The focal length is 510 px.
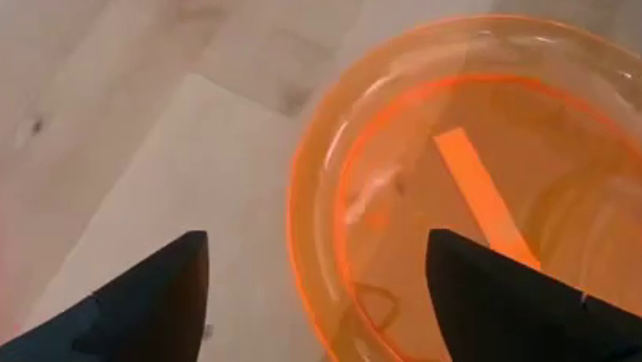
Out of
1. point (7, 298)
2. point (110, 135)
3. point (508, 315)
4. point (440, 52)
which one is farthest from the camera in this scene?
point (440, 52)

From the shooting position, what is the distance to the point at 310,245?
0.173 m

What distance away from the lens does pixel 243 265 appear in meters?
0.170

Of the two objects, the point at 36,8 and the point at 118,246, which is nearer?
the point at 118,246

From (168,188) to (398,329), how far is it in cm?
9.1

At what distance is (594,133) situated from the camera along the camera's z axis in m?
0.196

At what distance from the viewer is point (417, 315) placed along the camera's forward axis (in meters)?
0.168

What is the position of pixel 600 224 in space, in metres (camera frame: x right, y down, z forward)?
(0.096, 0.015, 0.185)

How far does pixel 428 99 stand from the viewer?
194 mm

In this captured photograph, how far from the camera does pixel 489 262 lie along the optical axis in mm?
91

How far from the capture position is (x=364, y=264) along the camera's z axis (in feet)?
0.565

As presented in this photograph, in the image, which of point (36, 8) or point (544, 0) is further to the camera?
point (544, 0)

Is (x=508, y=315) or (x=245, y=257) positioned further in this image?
(x=245, y=257)

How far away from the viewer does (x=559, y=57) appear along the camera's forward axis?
20.6 cm

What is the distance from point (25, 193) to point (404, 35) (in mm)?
154

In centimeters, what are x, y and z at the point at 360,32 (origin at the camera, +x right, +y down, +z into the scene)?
(1.5, -5.9, 20.3)

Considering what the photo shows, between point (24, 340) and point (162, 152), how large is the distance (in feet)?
0.415

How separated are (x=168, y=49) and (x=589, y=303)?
0.167m

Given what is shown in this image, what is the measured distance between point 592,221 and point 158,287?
161mm

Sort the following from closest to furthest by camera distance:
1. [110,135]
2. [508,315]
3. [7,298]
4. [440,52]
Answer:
[508,315], [7,298], [110,135], [440,52]

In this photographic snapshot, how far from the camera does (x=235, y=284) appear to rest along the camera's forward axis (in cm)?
16.7

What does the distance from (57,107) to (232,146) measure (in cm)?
6.9

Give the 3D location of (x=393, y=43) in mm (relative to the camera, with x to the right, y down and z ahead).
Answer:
(28, -54, 201)
